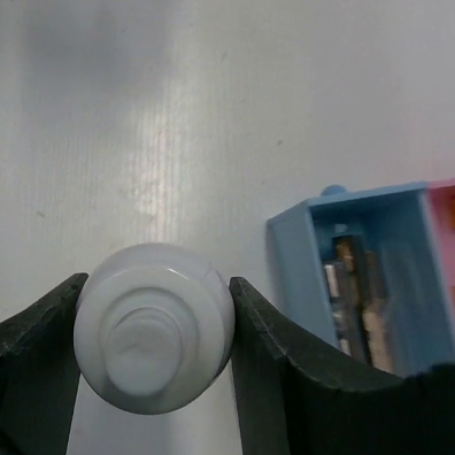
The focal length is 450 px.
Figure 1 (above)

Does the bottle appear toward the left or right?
left
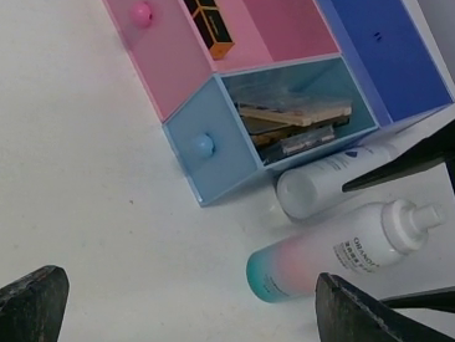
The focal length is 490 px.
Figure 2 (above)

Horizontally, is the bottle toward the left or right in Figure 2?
right
